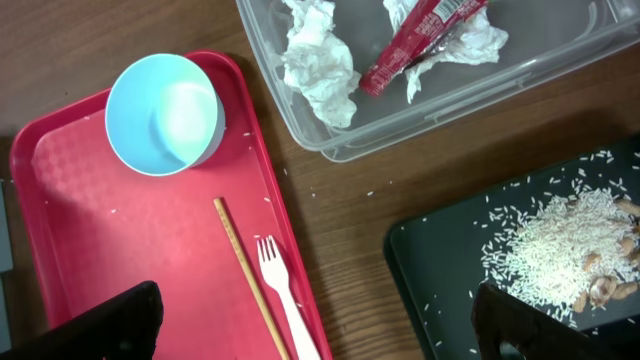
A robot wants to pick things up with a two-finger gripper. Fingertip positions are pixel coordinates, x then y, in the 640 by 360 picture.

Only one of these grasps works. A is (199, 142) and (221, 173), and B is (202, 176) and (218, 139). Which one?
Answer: A

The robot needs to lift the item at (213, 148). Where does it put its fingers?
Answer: [[148, 192], [166, 142]]

